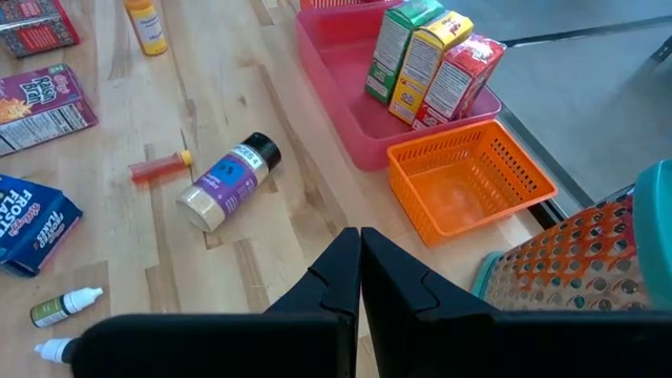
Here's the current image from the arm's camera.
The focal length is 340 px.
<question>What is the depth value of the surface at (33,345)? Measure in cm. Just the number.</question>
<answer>27.5</answer>
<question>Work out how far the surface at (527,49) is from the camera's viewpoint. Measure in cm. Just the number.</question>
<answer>224.5</answer>
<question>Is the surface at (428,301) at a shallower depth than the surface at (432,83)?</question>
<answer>yes</answer>
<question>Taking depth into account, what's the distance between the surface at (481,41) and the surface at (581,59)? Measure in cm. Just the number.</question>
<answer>250.2</answer>
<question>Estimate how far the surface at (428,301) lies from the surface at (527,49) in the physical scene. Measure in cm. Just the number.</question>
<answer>270.0</answer>
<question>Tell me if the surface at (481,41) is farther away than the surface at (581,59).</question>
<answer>no</answer>
